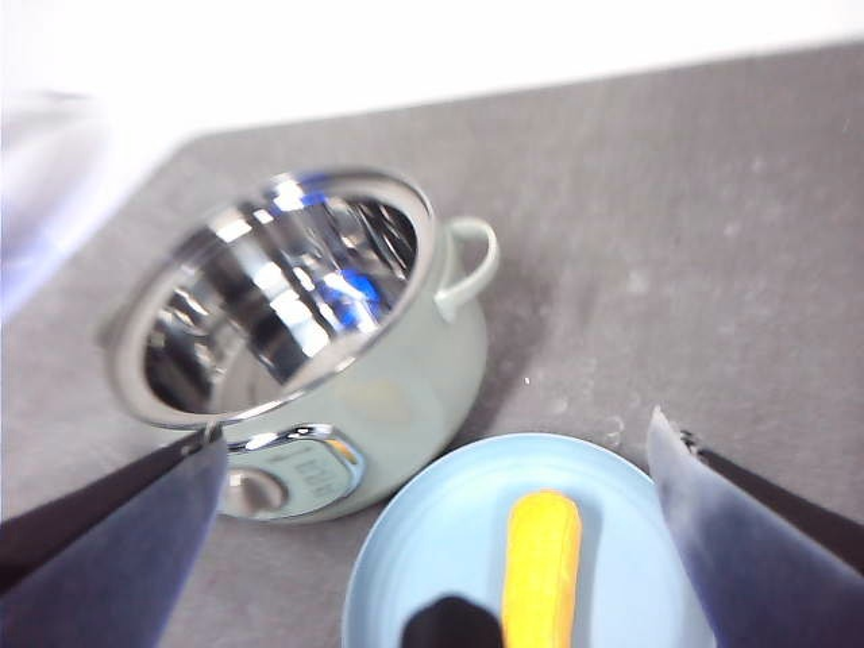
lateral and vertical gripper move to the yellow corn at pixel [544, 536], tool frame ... right: 0.055 m / down: 0.153 m
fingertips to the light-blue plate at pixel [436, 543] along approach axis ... 0.190 m
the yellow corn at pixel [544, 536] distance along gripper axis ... 0.148 m
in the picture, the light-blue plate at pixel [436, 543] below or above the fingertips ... below
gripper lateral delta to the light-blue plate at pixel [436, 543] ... left: 0.003 m
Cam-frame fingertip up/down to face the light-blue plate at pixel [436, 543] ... down
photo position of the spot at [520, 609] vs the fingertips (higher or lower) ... lower
